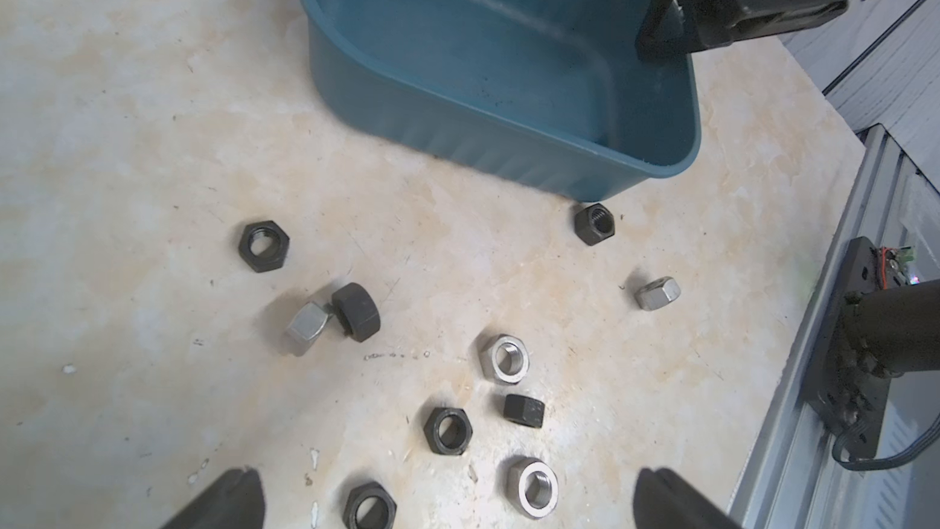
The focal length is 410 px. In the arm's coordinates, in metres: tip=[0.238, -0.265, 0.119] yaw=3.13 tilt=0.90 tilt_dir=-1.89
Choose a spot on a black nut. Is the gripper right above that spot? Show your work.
Black nut: at (369, 503)
Spot straight below the gripper: (354, 448)
Gap right in the picture ~ 0.008 m
Gap up in the picture ~ -0.021 m
Picture right, in the arm's axes = (cos(yaw), sin(yaw)) = (cos(3.13), sin(3.13)) = (-1.000, 0.012)
Picture up, in the arm's axes = (-sin(yaw), cos(yaw)) = (-0.012, -1.000)
Move = gap right * picture right + gap up * picture up = 0.008 * (-1.000, 0.012) + (-0.021) * (-0.012, -1.000) = (-0.008, 0.021) m
Target = tip + move = (0.238, -0.265) + (-0.008, 0.021) = (0.230, -0.244) m
Length of the move = sqrt((-0.008)**2 + 0.021**2) = 0.022 m
Lined up (within 0.02 m)? 0.022 >= 0.02, so no
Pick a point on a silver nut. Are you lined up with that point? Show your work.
Silver nut: at (530, 487)
Spot straight below the gripper: (354, 448)
Gap right in the picture ~ 0.091 m
Gap up in the picture ~ -0.019 m
Picture right, in the arm's axes = (cos(yaw), sin(yaw)) = (cos(3.13), sin(3.13)) = (-1.000, 0.012)
Picture up, in the arm's axes = (-sin(yaw), cos(yaw)) = (-0.012, -1.000)
Move = gap right * picture right + gap up * picture up = 0.091 * (-1.000, 0.012) + (-0.019) * (-0.012, -1.000) = (-0.091, 0.020) m
Target = tip + move = (0.238, -0.265) + (-0.091, 0.020) = (0.147, -0.245) m
Length of the move = sqrt((-0.091)**2 + 0.020**2) = 0.093 m
Lined up (within 0.02 m)? 0.093 >= 0.02, so no
